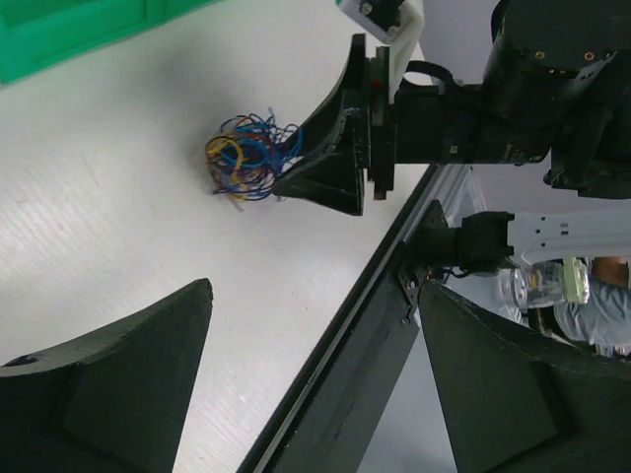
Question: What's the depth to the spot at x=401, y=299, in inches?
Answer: 22.7 in

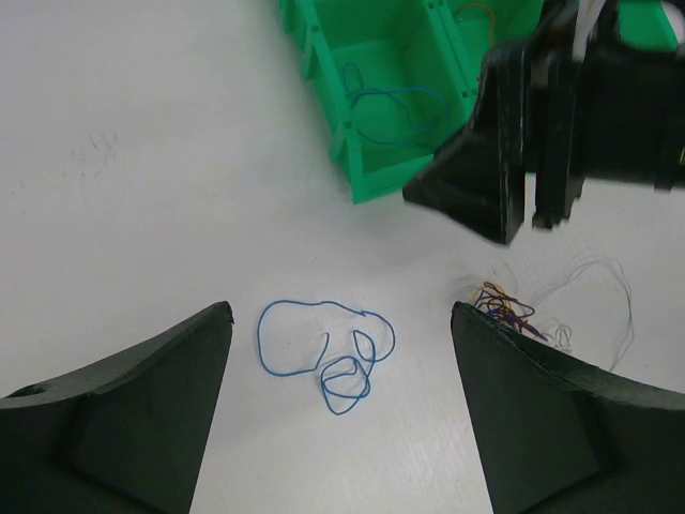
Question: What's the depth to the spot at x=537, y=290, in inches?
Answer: 17.1 in

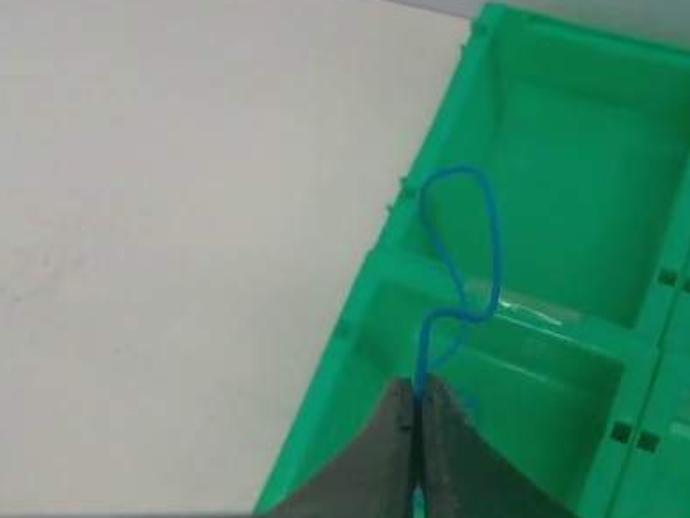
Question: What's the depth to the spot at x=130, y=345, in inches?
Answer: 15.3 in

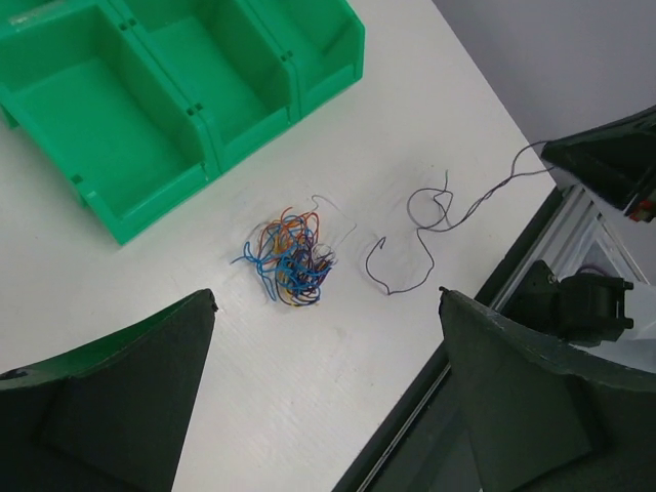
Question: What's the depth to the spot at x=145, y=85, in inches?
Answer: 14.8 in

